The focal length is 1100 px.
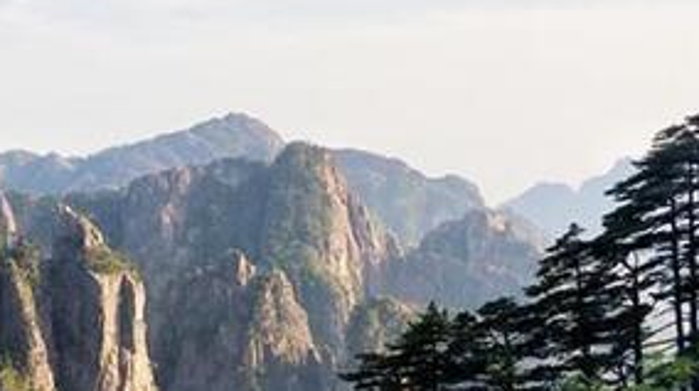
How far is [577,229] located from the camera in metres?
41.9

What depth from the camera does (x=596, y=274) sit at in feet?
139

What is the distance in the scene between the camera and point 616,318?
41.0 meters

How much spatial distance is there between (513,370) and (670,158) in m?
9.31

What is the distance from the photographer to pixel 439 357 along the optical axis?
39.2 m

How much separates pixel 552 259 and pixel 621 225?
2.77 meters

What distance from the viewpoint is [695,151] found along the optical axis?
132 ft

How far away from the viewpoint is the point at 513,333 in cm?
4372

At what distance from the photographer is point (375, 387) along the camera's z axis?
4098cm

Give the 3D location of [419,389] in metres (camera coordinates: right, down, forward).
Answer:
(2.56, 7.11, 39.98)

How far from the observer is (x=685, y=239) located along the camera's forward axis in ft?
142

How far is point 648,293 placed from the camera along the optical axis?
43011mm

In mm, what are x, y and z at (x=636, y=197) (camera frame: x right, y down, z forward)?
(10651, 156, 42124)

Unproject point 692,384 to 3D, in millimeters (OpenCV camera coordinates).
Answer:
(11955, 6656, 38953)
